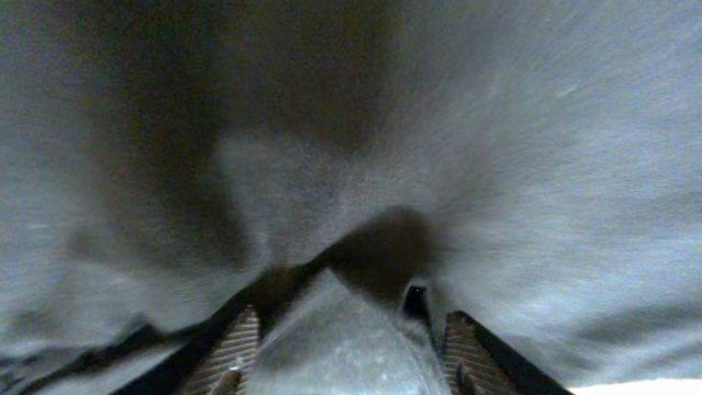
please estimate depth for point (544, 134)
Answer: I'd say 84 mm.
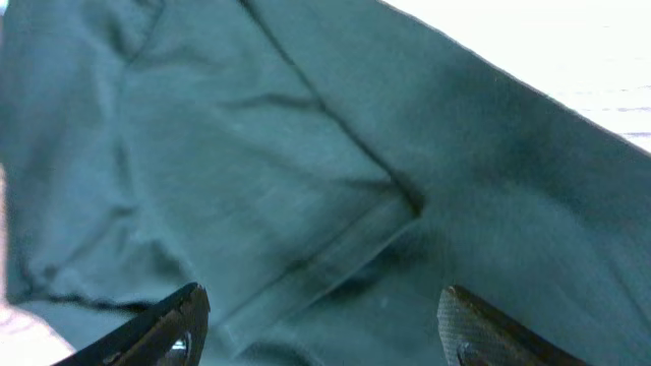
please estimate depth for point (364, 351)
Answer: I'd say 174 mm.
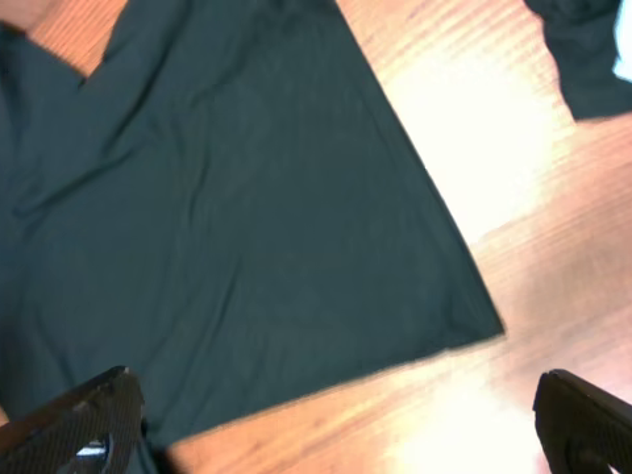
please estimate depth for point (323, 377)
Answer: I'd say 397 mm.
